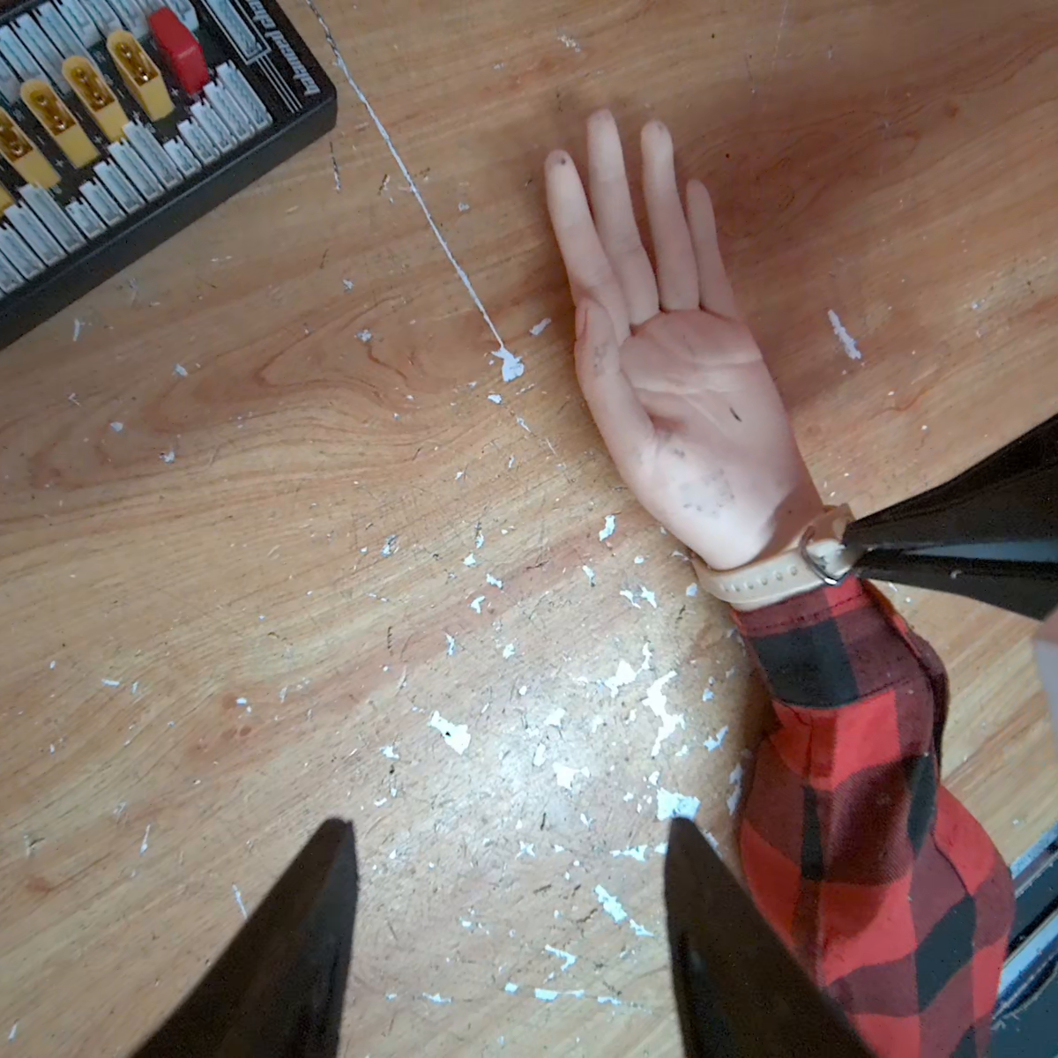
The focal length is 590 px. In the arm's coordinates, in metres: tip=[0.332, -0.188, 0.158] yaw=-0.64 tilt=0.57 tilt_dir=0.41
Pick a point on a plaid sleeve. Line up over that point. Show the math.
Plaid sleeve: at (880, 883)
Spot straight below the gripper: (396, 656)
Error right in the picture: about 0.176 m
Error up in the picture: about -0.081 m
Picture right, in the arm's axes = (cos(yaw), sin(yaw)) = (cos(-0.64), sin(-0.64)) = (0.802, -0.597)
Picture up, in the arm's axes = (-sin(yaw), cos(yaw)) = (0.597, 0.802)
Move = error right * picture right + error up * picture up = 0.176 * (0.802, -0.597) + (-0.081) * (0.597, 0.802) = (0.093, -0.170) m
Goal = tip + move = (0.332, -0.188) + (0.093, -0.170) = (0.425, -0.358) m
Distance to move = sqrt(0.093^2 + (-0.170)^2) = 0.194 m
Lined up before moving (within 0.02 m)? 0.194 >= 0.02, so no
